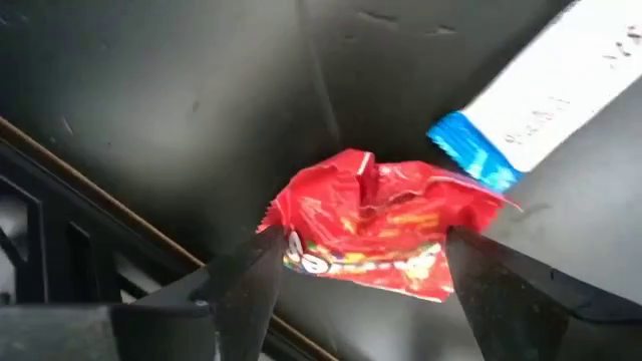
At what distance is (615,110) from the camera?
11.3cm

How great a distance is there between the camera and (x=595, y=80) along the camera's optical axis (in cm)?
10.2

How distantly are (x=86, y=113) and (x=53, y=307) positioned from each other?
0.107m

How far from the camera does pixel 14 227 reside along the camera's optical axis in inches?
4.18

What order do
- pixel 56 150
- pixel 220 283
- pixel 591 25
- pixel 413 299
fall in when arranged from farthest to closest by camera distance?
pixel 413 299
pixel 56 150
pixel 591 25
pixel 220 283

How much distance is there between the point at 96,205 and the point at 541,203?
176mm

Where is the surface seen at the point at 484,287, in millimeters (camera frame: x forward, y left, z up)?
(82, -40, -26)

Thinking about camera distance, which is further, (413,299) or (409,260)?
(413,299)

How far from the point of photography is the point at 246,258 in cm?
7.8

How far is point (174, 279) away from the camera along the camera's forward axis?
0.440ft

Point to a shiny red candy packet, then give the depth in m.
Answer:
[371, 236], 0.105 m

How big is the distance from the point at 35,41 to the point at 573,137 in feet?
0.626

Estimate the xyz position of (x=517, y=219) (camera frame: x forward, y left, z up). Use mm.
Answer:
(131, -79, -14)

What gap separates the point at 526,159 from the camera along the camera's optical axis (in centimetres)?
11.0

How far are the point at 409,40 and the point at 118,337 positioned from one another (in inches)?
4.23

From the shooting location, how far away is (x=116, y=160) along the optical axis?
12.4 centimetres

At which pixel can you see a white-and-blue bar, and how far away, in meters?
(543, 100), 0.104 meters

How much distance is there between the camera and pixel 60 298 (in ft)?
0.335

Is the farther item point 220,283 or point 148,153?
point 148,153
